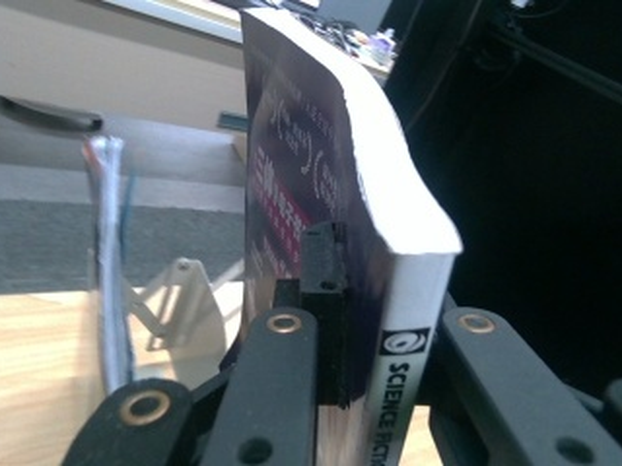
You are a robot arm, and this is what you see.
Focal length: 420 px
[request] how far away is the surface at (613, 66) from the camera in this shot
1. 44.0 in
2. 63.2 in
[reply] 1. 44.0 in
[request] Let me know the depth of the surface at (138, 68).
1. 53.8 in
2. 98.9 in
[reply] 1. 53.8 in
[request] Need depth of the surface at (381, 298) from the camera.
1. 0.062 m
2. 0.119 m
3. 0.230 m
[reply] 1. 0.062 m
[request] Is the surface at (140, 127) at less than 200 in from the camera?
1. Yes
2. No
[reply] 1. Yes
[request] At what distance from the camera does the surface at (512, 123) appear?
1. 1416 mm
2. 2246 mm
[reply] 1. 1416 mm
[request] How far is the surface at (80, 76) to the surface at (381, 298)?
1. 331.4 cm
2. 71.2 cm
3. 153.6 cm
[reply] 3. 153.6 cm
